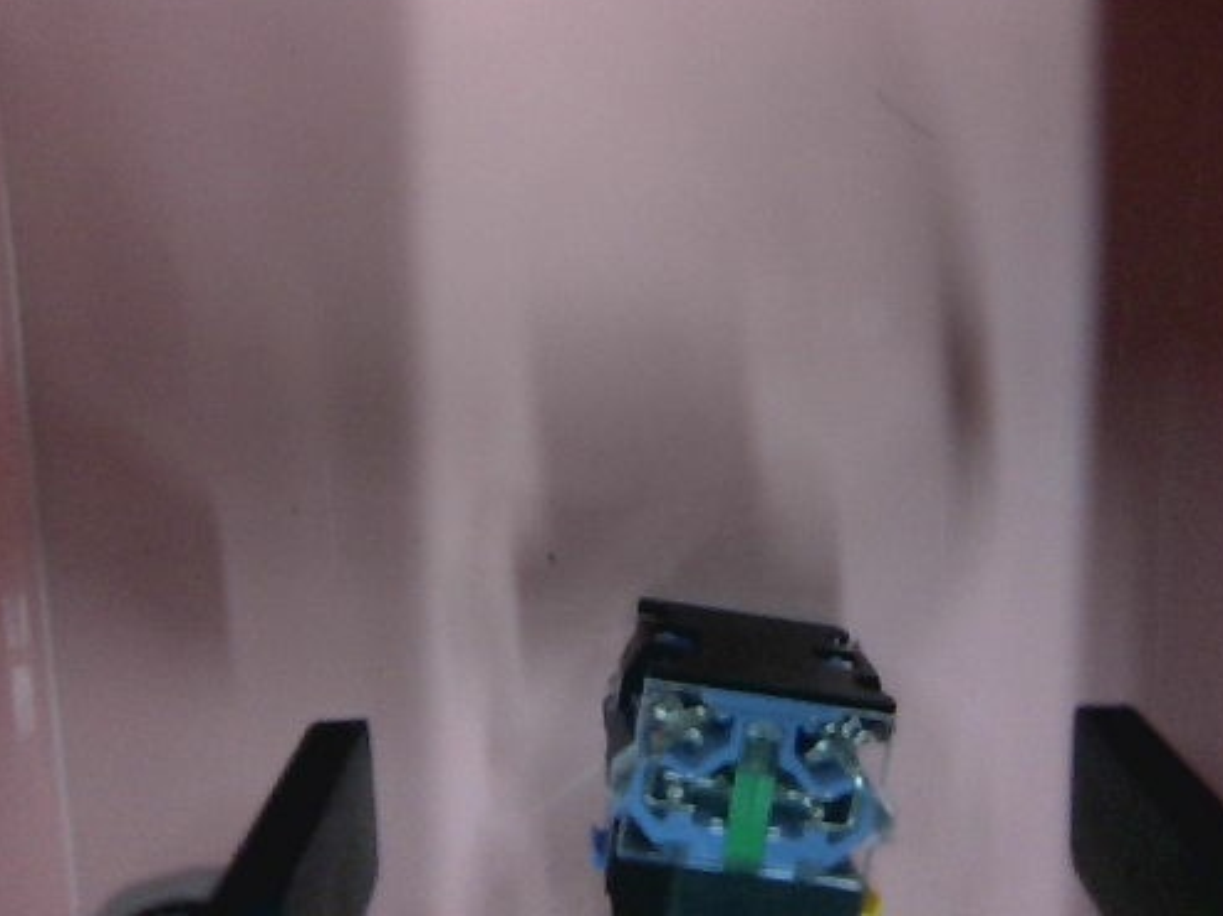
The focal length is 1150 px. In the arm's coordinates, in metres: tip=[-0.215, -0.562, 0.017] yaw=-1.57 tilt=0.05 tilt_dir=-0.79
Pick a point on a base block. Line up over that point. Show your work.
Base block: at (748, 771)
Spot straight below the gripper: (713, 736)
Offset right in the picture ≈ 0.004 m
Offset up in the picture ≈ 0.001 m
Picture right, in the arm's axes = (cos(yaw), sin(yaw)) = (cos(-1.57), sin(-1.57)) = (0.001, -1.000)
Picture up, in the arm's axes = (-sin(yaw), cos(yaw)) = (1.000, 0.001)
Move = offset right × picture right + offset up × picture up = 0.004 × (0.001, -1.000) + 0.001 × (1.000, 0.001) = (0.001, -0.004) m
New position = tip + move = (-0.215, -0.562) + (0.001, -0.004) = (-0.214, -0.566) m
Distance to move = √(0.001² + (-0.004)²) = 0.004 m
Lined up before the move (within 0.02 m)? 0.004 < 0.02, so yes
